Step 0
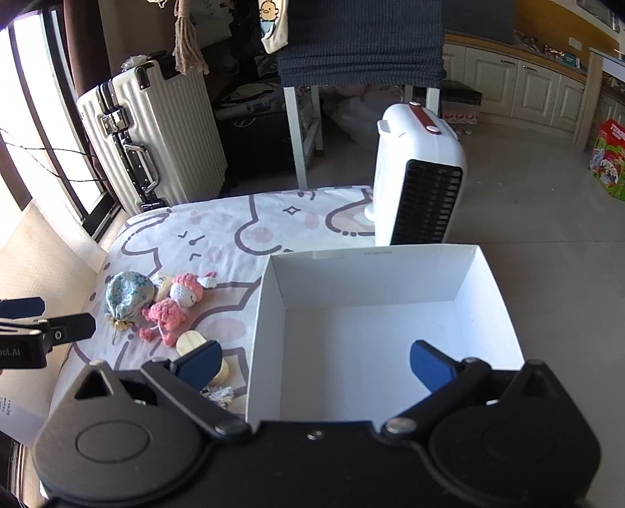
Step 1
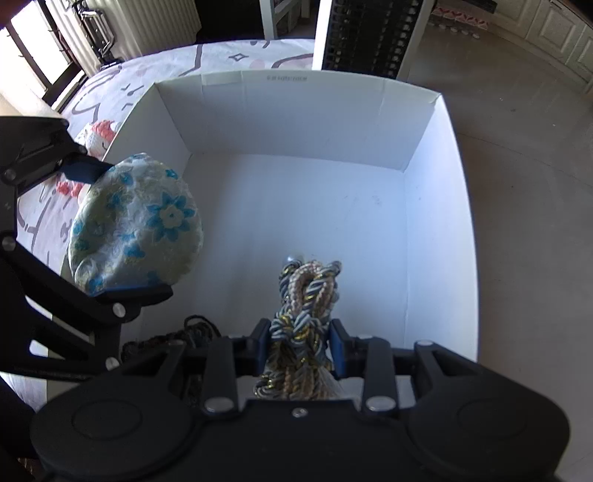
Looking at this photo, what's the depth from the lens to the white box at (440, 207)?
0.187 metres
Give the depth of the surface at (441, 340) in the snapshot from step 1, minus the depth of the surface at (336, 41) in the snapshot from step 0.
-0.309 metres
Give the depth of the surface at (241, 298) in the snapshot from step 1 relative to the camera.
0.247 metres
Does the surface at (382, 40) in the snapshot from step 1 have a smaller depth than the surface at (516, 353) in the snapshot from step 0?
yes
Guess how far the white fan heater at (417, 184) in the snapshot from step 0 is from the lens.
0.319 metres
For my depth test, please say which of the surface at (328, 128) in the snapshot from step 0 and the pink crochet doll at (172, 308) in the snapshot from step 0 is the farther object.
the surface at (328, 128) in the snapshot from step 0
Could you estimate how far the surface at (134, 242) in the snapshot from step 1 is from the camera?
0.133 metres
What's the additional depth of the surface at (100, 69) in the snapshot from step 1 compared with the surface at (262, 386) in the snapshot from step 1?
0.326 metres
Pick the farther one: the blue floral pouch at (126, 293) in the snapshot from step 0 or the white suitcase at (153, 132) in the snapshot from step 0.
the white suitcase
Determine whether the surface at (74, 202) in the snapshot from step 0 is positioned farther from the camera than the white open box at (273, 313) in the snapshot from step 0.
yes
